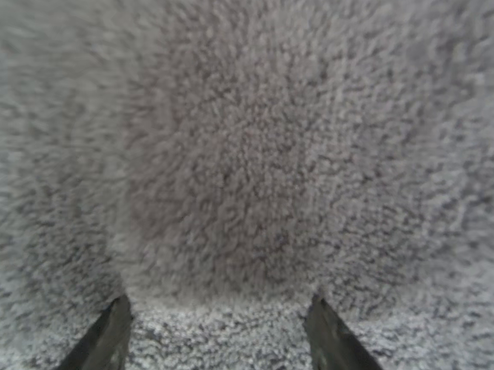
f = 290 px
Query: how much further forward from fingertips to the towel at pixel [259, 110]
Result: 1.7 centimeters
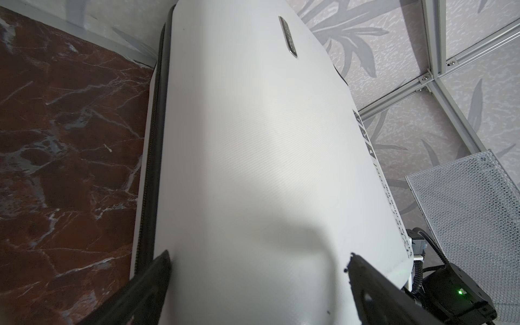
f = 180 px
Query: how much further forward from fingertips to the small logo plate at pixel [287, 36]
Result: 15.4 centimeters
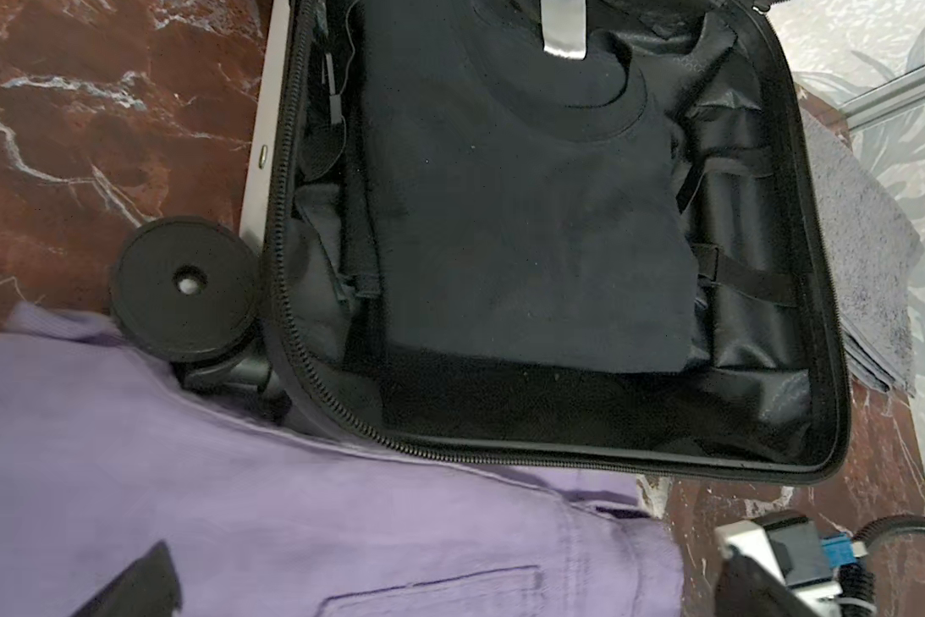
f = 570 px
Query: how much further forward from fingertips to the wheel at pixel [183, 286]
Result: 14.1 centimeters
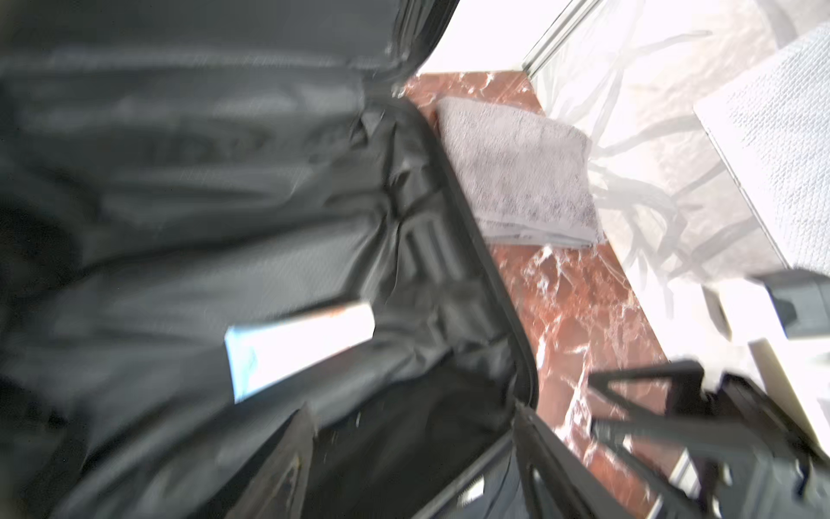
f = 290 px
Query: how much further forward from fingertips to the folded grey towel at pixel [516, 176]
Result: 39.5 centimeters
